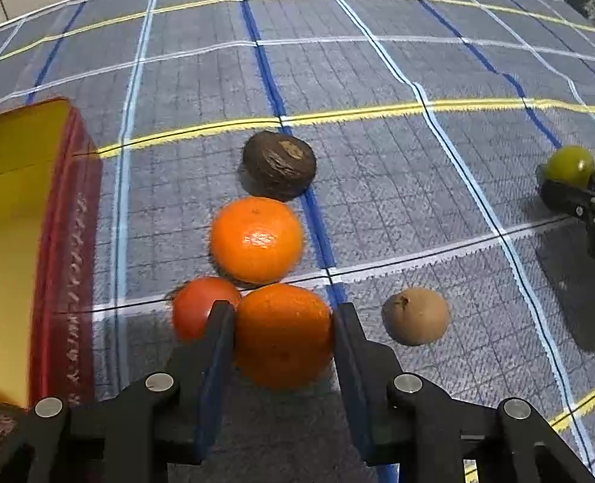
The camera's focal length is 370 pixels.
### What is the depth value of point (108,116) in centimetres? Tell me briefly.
The distance from the camera to point (108,116) is 23.0cm.

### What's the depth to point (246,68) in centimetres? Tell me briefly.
From the lens, point (246,68) is about 26.0cm away.

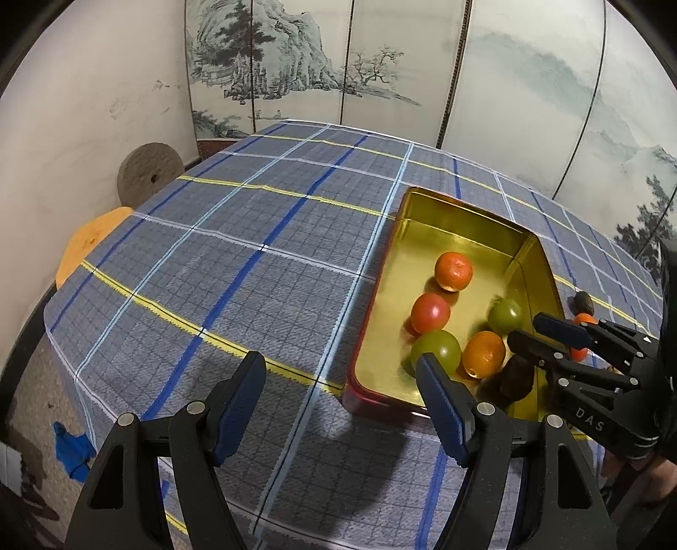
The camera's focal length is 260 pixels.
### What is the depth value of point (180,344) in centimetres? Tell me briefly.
The distance from the camera to point (180,344) is 18.2cm.

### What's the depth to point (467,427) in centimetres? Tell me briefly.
From the lens, point (467,427) is about 6.4cm away.

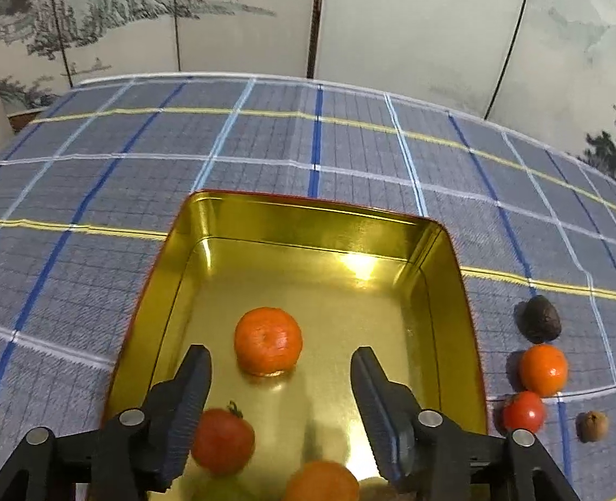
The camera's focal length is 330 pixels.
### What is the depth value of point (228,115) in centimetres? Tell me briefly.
The distance from the camera to point (228,115) is 37.6cm.

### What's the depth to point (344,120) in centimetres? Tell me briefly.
From the lens, point (344,120) is about 39.7cm away.

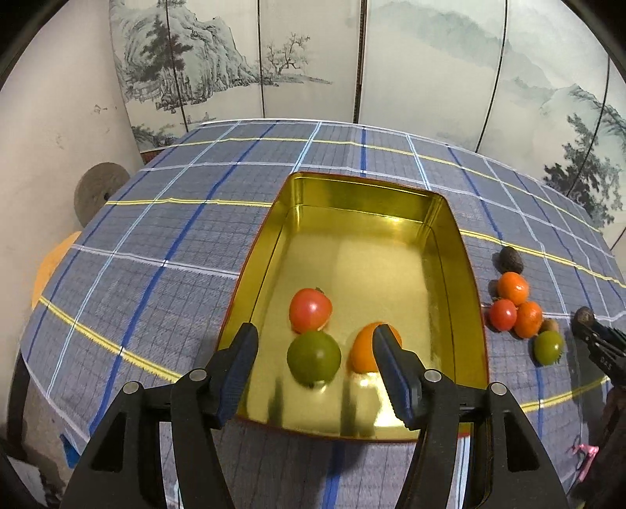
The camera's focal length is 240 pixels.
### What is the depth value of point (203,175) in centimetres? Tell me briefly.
The distance from the camera to point (203,175) is 34.4cm.

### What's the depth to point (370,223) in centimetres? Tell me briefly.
From the lens, point (370,223) is about 26.7cm away.

